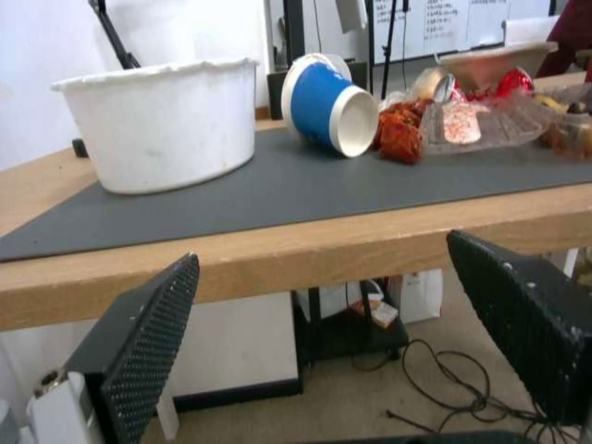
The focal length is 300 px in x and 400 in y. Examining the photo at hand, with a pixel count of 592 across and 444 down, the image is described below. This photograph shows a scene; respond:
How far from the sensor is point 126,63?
0.622 m

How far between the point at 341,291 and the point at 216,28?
2.545 feet

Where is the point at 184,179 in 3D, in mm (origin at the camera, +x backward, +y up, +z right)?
(-305, 37, -113)

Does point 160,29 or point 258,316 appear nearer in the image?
point 160,29

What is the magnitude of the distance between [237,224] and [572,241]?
0.723 feet

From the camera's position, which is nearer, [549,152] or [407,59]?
[549,152]

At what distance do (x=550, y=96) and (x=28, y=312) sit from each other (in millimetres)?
550

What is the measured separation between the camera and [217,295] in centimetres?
18.8

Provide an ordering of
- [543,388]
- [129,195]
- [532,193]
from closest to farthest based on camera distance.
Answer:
1. [543,388]
2. [532,193]
3. [129,195]

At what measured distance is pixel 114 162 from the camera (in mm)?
298

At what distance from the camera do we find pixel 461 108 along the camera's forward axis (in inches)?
14.37

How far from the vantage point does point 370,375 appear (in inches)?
42.61

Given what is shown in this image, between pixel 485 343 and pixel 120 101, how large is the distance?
4.343 ft

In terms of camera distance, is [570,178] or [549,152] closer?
[570,178]

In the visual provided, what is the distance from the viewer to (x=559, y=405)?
0.237ft

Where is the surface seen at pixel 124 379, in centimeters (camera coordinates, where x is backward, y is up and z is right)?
(-6.9, -2.7, -4.0)

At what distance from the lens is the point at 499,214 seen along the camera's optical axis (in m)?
0.192

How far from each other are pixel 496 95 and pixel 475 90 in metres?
0.054

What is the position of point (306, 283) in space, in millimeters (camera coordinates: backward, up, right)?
(-189, -27, 7)

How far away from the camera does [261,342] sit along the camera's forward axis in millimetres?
994

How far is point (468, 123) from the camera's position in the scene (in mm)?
326

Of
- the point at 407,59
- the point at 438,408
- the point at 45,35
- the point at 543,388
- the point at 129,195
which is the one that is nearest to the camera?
the point at 543,388

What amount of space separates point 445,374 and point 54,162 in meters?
1.201
